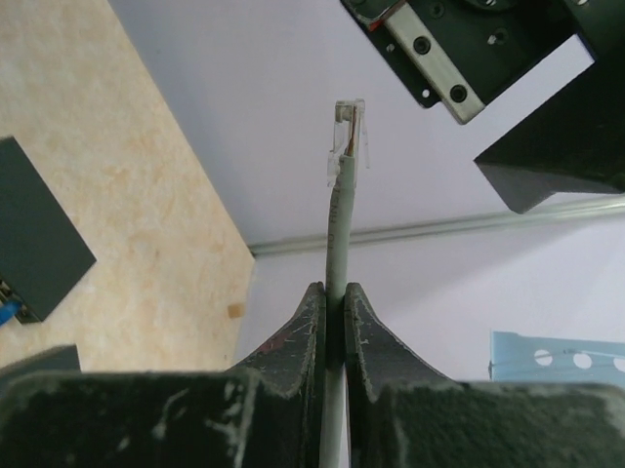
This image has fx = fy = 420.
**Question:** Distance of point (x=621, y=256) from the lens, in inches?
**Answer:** 32.3 in.

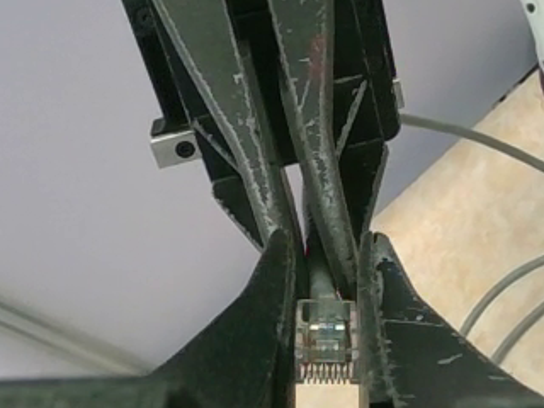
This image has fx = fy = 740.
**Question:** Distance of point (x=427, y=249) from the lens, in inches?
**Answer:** 29.9 in.

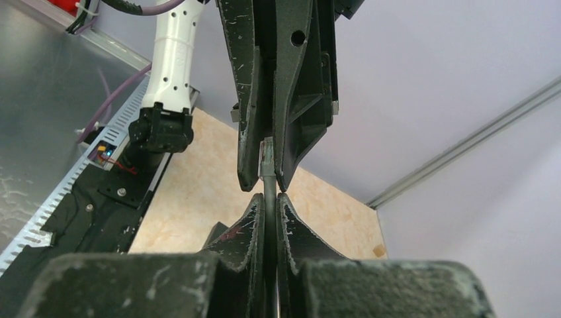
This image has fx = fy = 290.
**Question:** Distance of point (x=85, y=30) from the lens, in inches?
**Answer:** 25.7 in.

